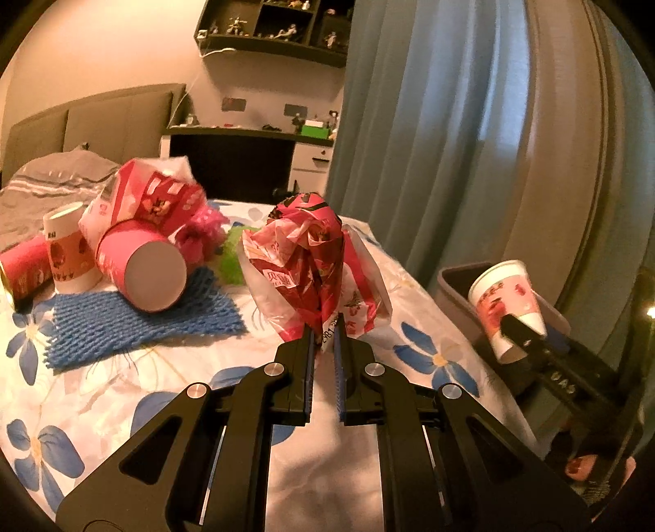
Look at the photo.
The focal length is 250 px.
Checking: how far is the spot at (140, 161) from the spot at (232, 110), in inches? ~68.0 in
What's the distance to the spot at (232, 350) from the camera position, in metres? ~0.165 m
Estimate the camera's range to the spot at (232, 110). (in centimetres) ~144.4 cm
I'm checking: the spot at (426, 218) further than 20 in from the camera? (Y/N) Y
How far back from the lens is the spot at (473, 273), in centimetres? ~41.3 cm
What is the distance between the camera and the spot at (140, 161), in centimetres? ~13.1 cm
